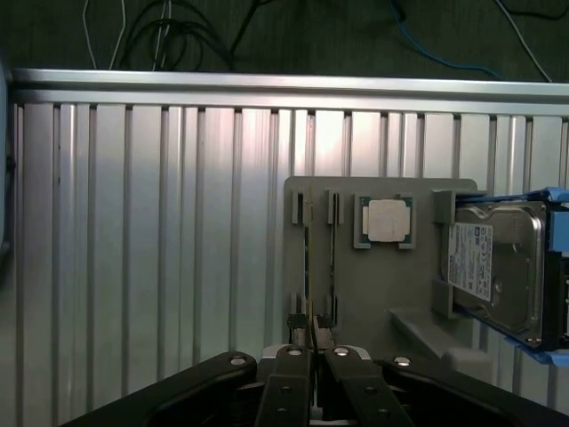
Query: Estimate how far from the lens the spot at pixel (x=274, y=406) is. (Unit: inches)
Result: Roughly 3.0 in.
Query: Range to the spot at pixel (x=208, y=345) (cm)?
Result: Roughly 38.6 cm.
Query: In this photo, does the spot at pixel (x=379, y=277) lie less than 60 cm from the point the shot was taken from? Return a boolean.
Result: True
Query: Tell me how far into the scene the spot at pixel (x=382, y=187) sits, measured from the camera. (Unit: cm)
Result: Roughly 37.4 cm.
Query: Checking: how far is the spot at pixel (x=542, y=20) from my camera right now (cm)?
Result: Roughly 123.7 cm.
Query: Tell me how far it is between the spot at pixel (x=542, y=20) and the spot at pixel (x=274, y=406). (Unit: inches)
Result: Roughly 65.4 in.
